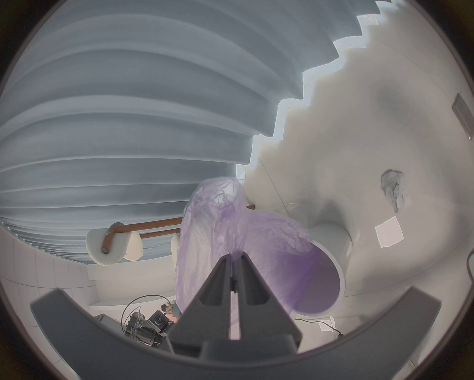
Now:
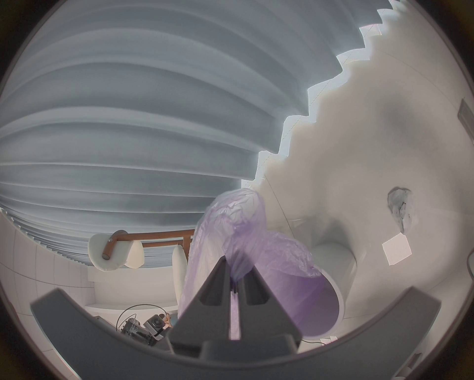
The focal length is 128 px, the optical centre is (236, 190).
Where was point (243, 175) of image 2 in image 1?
[237, 160]
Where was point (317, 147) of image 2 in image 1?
[312, 130]
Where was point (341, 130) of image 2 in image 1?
[336, 114]
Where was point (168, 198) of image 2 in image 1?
[163, 187]
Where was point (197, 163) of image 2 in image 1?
[191, 149]
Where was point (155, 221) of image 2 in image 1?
[151, 211]
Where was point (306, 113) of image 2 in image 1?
[301, 97]
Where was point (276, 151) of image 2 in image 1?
[270, 135]
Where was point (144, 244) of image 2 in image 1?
[141, 235]
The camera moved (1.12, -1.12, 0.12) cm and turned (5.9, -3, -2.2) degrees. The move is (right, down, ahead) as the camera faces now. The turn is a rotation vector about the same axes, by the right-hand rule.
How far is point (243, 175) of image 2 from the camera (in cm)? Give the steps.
Match in image 1: (237, 160)
Lens distortion: small
With the camera's turn undone = (237, 160) rotated by (-5.9, 3, 2.2) degrees = (245, 174)
Parallax in x = 245 - 243 = 2 px, too small to triangulate
Depth: about 64.4 cm
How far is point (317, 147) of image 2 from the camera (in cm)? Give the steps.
Match in image 1: (312, 130)
Lens distortion: too large to triangulate
Depth: about 42.6 cm
